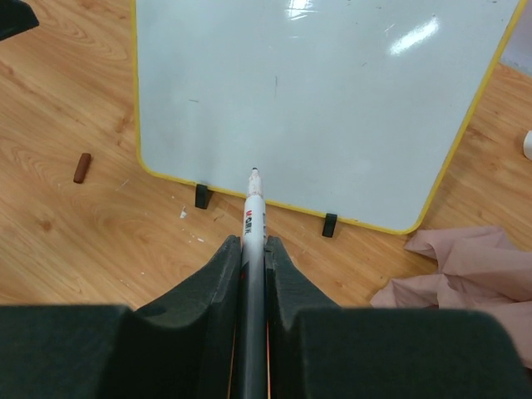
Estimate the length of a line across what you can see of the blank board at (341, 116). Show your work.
Real span ≈ 35.1 cm
Edges: (137, 116), (469, 116)
Span in the image = 469 - 137 = 332 px
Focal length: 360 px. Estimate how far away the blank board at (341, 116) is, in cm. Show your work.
Depth = focal length * real span / span in the image = 360 * 35.1 / 332 = 38.1 cm
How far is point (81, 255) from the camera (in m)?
0.436
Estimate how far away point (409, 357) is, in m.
0.031
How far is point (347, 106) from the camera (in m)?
0.357
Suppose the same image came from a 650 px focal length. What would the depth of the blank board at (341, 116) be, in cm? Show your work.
Depth = focal length * real span / span in the image = 650 * 35.1 / 332 = 68.7 cm
